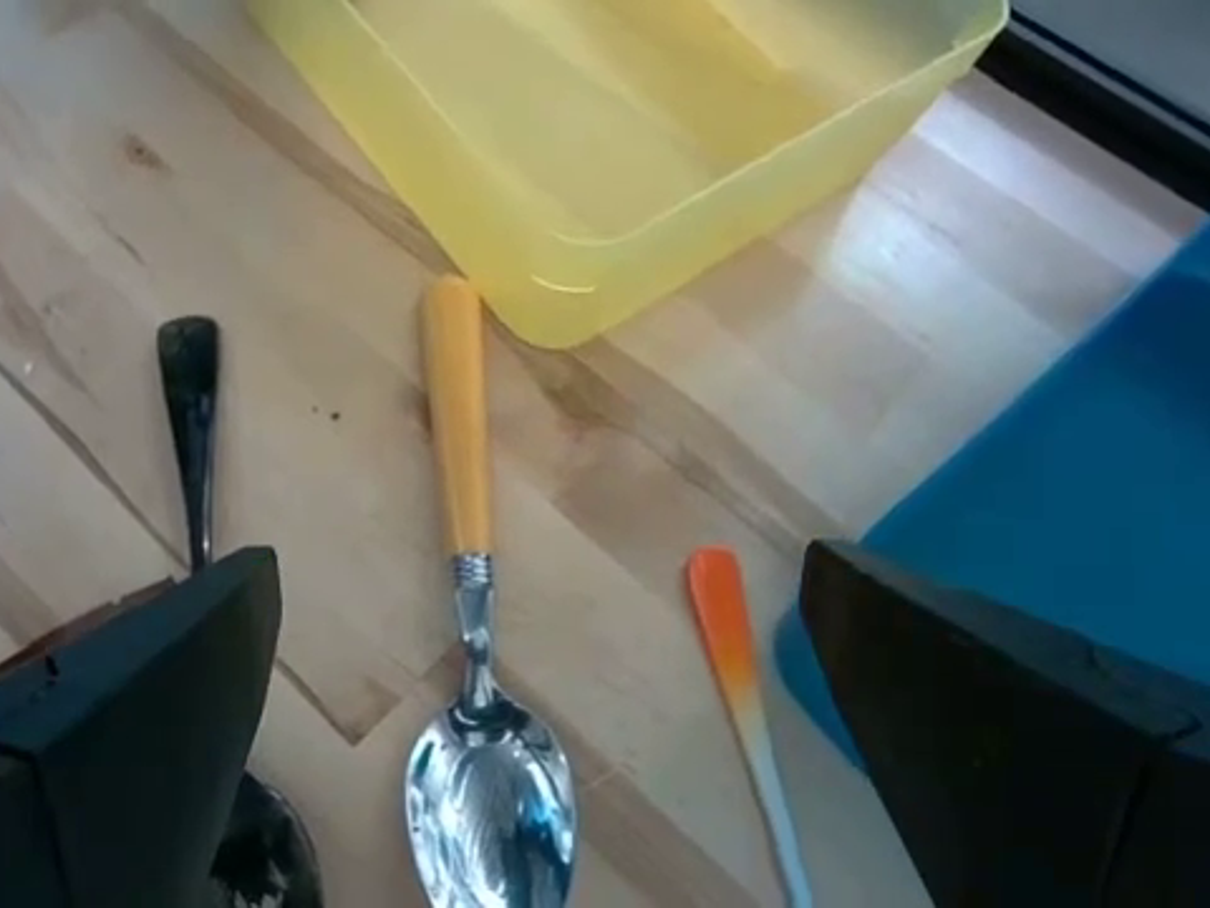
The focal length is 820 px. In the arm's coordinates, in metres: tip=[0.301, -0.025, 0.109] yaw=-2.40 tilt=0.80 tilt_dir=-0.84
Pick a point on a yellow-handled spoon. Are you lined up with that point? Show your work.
Yellow-handled spoon: at (472, 621)
Spot straight below the gripper: (519, 709)
Gap right in the image ≈ -0.012 m
Gap up in the image ≈ 0.024 m
Image right, in the arm's axes = (cos(yaw), sin(yaw)) = (cos(-2.40), sin(-2.40)) = (-0.737, -0.675)
Image up, in the arm's axes = (-sin(yaw), cos(yaw)) = (0.675, -0.737)
Move = gap right × image right + gap up × image up = -0.012 × (-0.737, -0.675) + 0.024 × (0.675, -0.737) = (0.025, -0.010) m
Target = tip + move = (0.301, -0.025) + (0.025, -0.010) = (0.326, -0.035) m
Length of the move = √(0.025² + (-0.010)²) = 0.027 m
Lined up (within 0.02 m)? 0.027 ≥ 0.02, so no
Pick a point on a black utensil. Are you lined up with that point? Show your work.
Black utensil: at (187, 419)
Spot straight below the gripper: (519, 709)
Gap right in the image ≈ -0.098 m
Gap up in the image ≈ 0.081 m
Image right, in the arm's axes = (cos(yaw), sin(yaw)) = (cos(-2.40), sin(-2.40)) = (-0.737, -0.675)
Image up, in the arm's axes = (-sin(yaw), cos(yaw)) = (0.675, -0.737)
Move = gap right × image right + gap up × image up = -0.098 × (-0.737, -0.675) + 0.081 × (0.675, -0.737) = (0.127, 0.006) m
Target = tip + move = (0.301, -0.025) + (0.127, 0.006) = (0.428, -0.019) m
Length of the move = √(0.127² + 0.006²) = 0.127 m
Lined up (within 0.02 m)? 0.127 ≥ 0.02, so no
